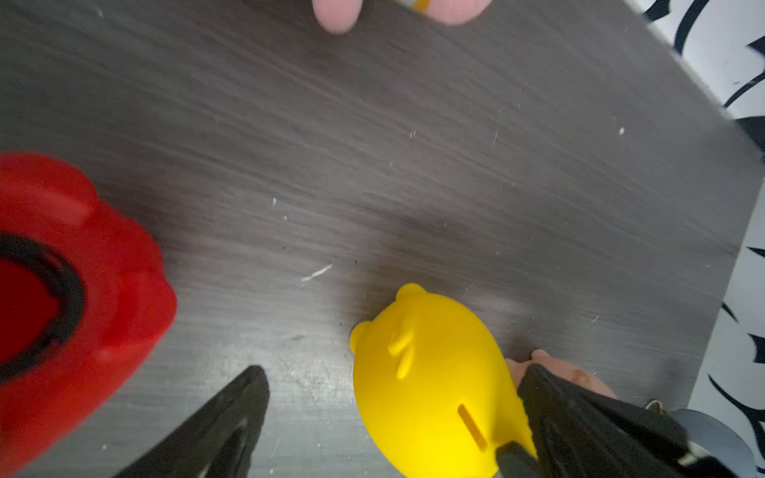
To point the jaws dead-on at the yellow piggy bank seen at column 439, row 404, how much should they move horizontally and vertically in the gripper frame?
2.5 cm to the right, 4.8 cm down.
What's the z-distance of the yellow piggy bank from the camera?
Roughly 13.7 cm.
